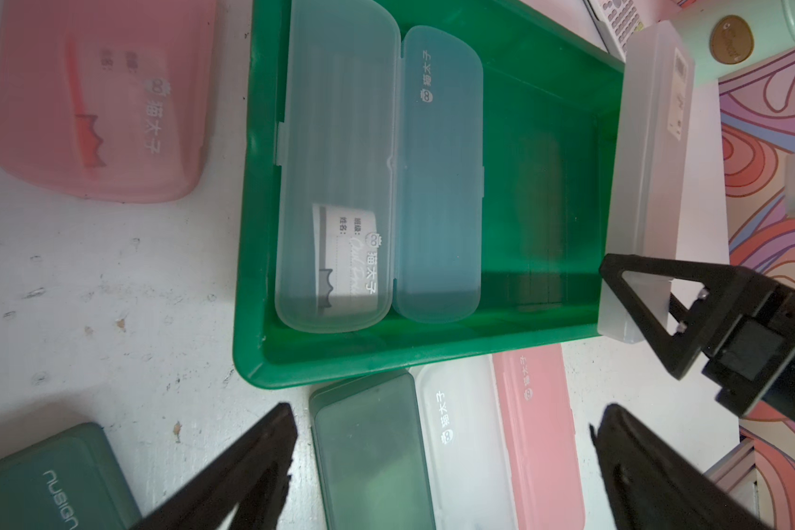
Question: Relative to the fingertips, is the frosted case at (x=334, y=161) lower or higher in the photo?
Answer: The frosted case at (x=334, y=161) is higher in the photo.

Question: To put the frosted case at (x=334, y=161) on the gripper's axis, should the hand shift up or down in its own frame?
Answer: For pointing at the frosted case at (x=334, y=161), the required vertical shift in the end effector's frame is up.

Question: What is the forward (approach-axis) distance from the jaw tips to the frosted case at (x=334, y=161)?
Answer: Approx. 14.5 cm.

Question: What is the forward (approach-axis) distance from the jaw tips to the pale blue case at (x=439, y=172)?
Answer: Approx. 18.6 cm.

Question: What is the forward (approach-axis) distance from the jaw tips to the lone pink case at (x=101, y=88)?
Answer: Approx. 10.6 cm.

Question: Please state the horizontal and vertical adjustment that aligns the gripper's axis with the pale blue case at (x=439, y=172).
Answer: Go 0.4 cm to the left and 2.2 cm up.

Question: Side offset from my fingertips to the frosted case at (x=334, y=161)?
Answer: Best guess: 7.2 cm to the left.

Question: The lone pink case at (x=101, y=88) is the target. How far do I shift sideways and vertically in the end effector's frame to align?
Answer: In the gripper frame, pointing the fingers straight at the lone pink case at (x=101, y=88) calls for a shift of 16.7 cm to the left and 8.2 cm up.

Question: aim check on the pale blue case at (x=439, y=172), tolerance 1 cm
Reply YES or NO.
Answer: NO

